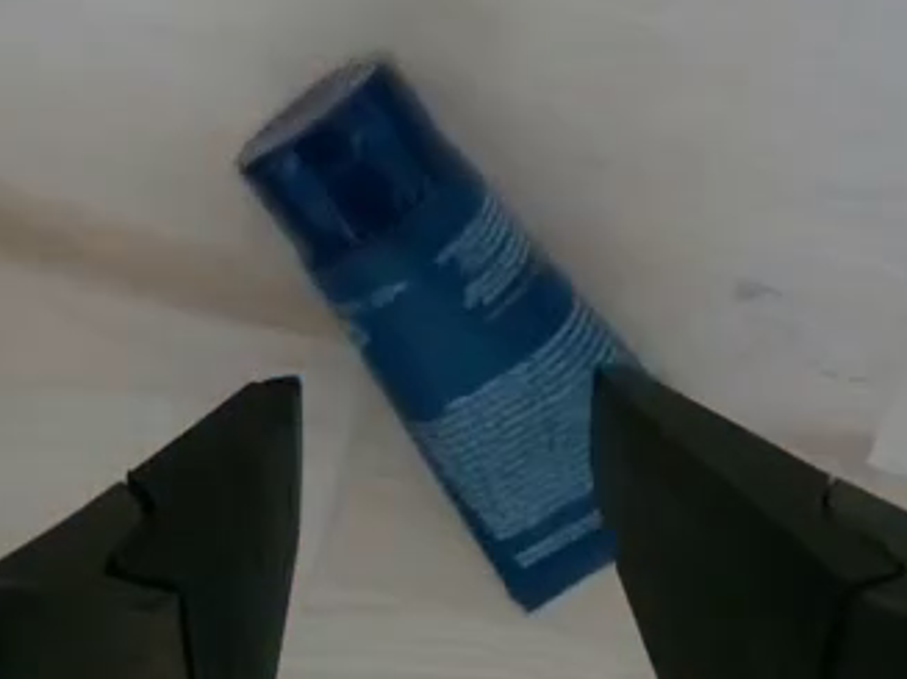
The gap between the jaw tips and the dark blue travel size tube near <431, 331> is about 2.7 cm.
